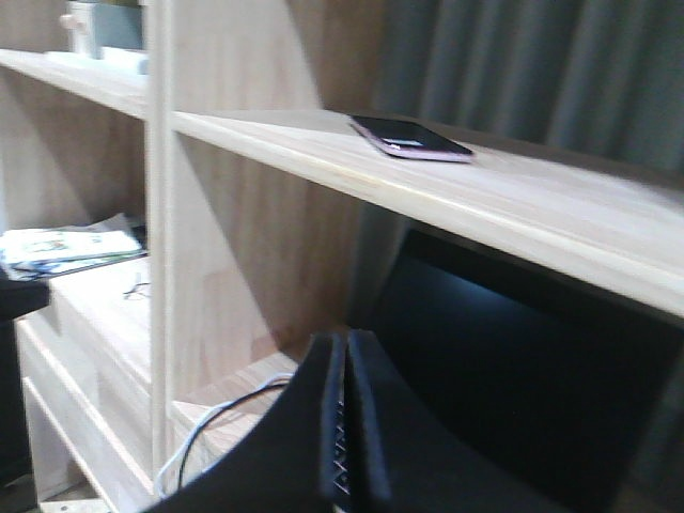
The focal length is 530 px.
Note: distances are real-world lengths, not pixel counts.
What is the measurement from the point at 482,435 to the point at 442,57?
475 millimetres

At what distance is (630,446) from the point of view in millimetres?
482

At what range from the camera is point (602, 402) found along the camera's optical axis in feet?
1.64

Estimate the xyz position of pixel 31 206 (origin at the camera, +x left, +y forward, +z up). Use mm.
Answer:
(590, 1016, 60)

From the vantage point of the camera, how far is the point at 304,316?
753 millimetres

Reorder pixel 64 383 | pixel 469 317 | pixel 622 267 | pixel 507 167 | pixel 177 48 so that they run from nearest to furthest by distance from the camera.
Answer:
pixel 622 267 → pixel 507 167 → pixel 177 48 → pixel 469 317 → pixel 64 383

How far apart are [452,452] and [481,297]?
0.53 meters

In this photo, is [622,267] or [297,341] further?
[297,341]

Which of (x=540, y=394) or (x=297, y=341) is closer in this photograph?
(x=540, y=394)

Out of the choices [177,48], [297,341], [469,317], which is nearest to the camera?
[177,48]

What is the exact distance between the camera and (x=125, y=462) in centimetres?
75.8

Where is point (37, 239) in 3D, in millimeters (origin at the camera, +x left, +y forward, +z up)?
(552, 969, -3)

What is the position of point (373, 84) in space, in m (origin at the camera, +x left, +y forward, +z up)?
(-0.042, 0.711, 0.206)

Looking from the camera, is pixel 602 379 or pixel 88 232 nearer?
pixel 602 379

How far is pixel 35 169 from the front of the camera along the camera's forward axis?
1.00m

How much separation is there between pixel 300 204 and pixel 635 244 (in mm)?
451

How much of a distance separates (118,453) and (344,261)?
43.1 centimetres

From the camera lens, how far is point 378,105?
750mm

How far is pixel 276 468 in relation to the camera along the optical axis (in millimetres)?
68

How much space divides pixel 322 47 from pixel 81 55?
0.54 meters

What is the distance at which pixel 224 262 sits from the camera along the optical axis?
2.014 ft

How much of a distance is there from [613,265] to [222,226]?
42.8 cm

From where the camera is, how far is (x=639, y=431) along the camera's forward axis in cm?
48.0
